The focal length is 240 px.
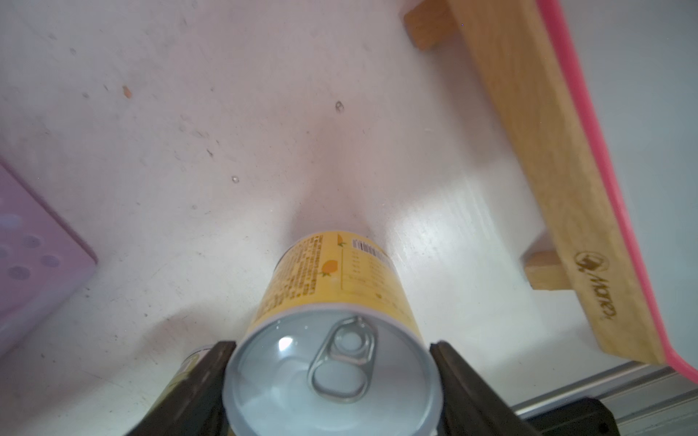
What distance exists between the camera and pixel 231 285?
0.581ft

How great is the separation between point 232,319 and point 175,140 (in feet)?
0.405

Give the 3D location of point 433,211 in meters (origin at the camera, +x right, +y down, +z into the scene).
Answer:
(0.061, -0.004, 0.157)

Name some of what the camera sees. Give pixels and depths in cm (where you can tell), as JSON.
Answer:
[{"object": "yellow can", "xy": [332, 286]}, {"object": "wooden stand", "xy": [547, 170], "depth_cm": 9.6}]

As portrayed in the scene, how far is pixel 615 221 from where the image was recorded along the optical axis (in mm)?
93

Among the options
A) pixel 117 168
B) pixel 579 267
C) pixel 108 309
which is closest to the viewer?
pixel 579 267

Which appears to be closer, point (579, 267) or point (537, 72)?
point (537, 72)

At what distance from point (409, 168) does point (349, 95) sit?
0.054 m

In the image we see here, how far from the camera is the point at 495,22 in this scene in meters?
0.083

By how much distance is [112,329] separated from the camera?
0.191 metres

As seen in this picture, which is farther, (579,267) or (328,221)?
(328,221)

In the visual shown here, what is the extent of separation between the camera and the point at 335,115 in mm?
145

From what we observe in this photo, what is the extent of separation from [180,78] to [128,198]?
0.271ft

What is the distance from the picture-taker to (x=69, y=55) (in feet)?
0.467

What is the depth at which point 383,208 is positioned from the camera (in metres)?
0.158

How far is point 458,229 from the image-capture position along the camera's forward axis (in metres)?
0.159

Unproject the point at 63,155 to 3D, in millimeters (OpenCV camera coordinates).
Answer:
(-178, -37, 157)

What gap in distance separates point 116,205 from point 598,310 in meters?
0.279
